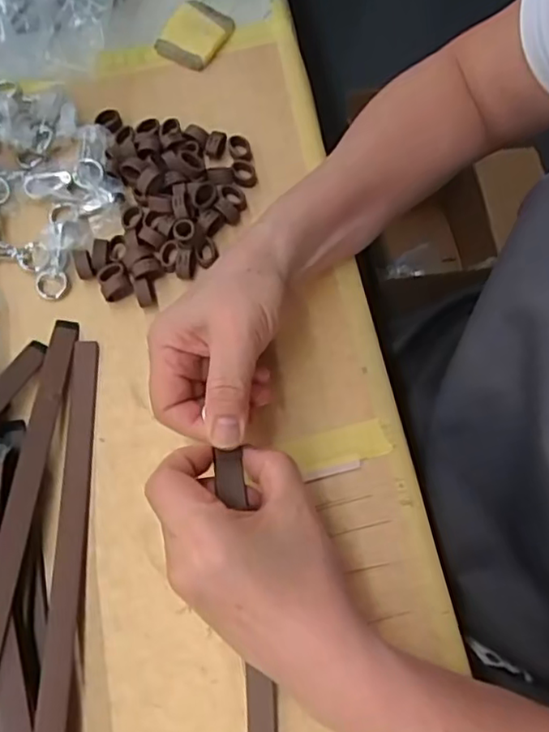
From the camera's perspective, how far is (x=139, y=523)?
14.38 inches

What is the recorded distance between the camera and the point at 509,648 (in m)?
0.417

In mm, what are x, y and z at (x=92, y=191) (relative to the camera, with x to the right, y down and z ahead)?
(-134, -128, 449)

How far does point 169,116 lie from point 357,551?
1.144 ft

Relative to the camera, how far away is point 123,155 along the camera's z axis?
445mm

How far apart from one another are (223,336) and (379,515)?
0.145m

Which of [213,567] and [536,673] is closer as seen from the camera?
[213,567]

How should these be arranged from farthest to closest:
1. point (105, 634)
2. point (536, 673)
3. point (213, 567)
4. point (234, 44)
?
point (234, 44), point (536, 673), point (105, 634), point (213, 567)

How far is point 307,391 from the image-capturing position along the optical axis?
0.385m

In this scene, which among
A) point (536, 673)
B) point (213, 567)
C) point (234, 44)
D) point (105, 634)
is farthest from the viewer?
point (234, 44)

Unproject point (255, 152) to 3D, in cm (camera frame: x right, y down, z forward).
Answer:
(-1.3, -15.9, 45.3)

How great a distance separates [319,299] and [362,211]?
6.4 centimetres

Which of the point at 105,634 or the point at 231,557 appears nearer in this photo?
the point at 231,557

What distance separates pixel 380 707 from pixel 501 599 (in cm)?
19.9

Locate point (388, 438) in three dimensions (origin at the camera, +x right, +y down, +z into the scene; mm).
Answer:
(73, 46, 372)

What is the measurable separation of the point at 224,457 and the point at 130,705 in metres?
0.150

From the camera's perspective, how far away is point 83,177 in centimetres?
44.2

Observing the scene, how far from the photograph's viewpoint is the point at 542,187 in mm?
311

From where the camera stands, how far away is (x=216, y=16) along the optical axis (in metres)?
0.498

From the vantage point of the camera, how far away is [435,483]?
1.392ft

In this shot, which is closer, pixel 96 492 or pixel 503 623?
pixel 96 492

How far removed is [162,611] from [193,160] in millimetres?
307

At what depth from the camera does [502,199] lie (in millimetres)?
1141
